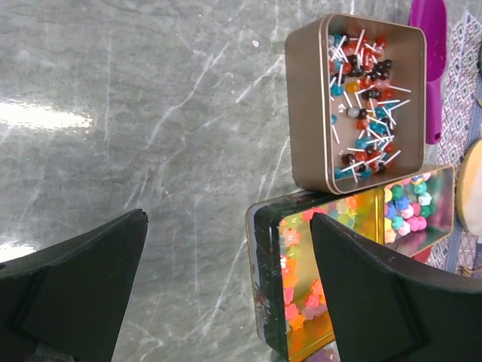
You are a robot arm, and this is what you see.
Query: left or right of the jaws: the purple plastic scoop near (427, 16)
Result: right
